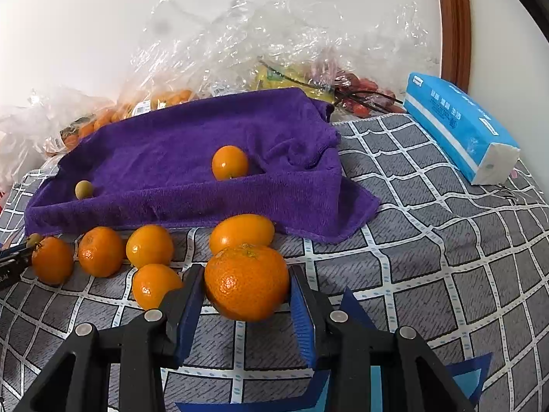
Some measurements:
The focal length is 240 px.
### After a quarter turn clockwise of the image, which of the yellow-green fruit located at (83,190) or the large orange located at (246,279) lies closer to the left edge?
the large orange

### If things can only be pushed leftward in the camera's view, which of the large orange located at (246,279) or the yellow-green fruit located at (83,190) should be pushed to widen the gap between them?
the yellow-green fruit

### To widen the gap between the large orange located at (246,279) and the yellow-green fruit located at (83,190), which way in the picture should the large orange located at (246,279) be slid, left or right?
right

